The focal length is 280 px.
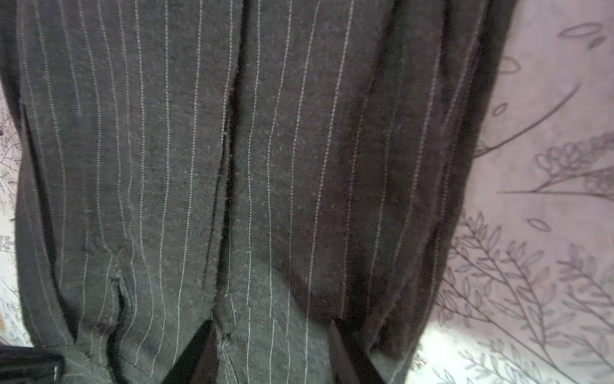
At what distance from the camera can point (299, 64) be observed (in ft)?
0.295

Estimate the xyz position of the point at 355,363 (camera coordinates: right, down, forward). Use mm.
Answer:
(12, 41, 76)

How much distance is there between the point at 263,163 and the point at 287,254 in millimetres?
37

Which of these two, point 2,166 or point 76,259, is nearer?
point 76,259

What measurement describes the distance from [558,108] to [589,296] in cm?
5.3

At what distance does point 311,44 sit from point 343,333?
0.084 m

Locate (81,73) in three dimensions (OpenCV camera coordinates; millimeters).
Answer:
(-107, -53, 117)

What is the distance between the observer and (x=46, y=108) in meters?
0.125

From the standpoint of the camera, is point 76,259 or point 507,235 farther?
point 76,259

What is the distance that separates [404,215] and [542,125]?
0.043 meters

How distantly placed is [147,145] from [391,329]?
123mm

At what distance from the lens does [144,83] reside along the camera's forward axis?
0.107 m

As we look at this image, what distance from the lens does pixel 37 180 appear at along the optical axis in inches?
5.60

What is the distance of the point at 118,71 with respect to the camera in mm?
110

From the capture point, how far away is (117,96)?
4.50 inches

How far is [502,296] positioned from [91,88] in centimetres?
18.4

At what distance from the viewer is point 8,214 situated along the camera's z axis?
214 mm

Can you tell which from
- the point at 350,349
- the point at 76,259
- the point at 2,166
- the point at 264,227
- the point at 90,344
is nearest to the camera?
the point at 350,349

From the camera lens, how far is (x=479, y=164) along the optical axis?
0.299 feet

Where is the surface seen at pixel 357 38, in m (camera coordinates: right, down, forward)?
(0.015, -0.043, 0.083)

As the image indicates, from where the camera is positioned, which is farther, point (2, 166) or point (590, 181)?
point (2, 166)

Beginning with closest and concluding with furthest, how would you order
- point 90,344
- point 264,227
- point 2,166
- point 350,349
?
point 350,349 < point 264,227 < point 90,344 < point 2,166

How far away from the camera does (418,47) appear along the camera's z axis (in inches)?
3.25
